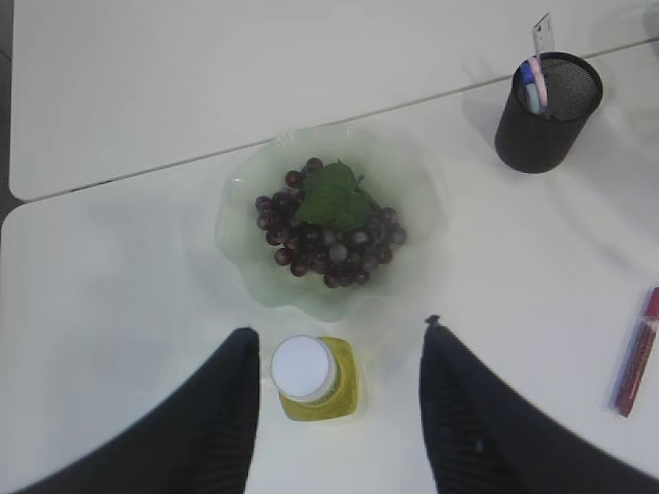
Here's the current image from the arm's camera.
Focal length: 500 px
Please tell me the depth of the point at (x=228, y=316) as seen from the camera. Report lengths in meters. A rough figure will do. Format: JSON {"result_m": 0.55}
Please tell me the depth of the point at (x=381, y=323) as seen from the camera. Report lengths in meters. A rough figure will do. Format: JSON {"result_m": 0.53}
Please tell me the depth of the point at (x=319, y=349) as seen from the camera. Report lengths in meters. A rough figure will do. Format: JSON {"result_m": 0.32}
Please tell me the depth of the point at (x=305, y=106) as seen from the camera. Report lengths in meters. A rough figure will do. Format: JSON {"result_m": 0.65}
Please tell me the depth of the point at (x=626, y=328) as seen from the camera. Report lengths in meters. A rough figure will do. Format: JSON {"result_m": 0.50}
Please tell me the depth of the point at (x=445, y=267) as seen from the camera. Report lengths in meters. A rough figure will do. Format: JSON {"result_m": 0.54}
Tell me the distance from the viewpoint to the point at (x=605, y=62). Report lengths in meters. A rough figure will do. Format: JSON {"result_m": 0.62}
